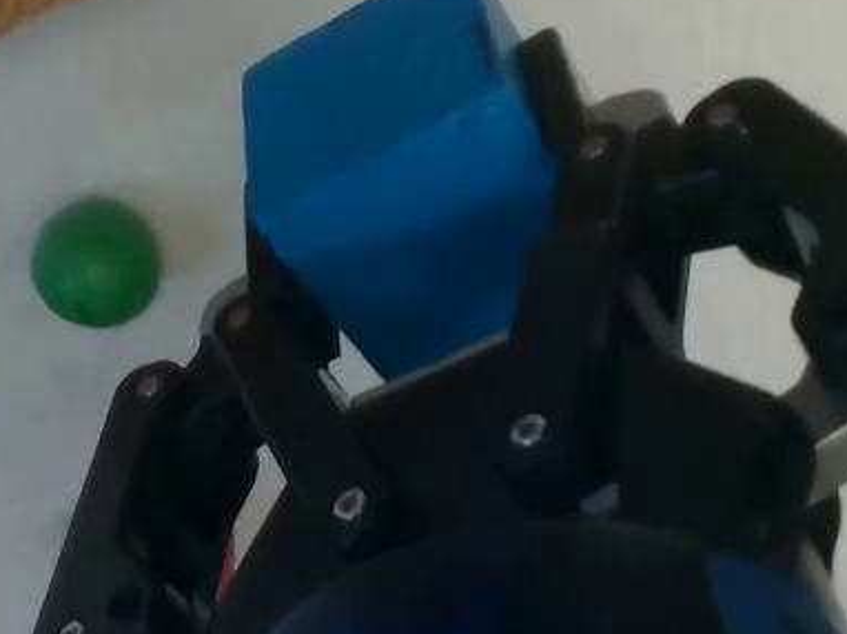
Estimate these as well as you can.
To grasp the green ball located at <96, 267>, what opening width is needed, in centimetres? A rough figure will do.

That'd be about 4cm.

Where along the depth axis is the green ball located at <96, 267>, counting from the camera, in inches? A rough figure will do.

It's about 17in away.

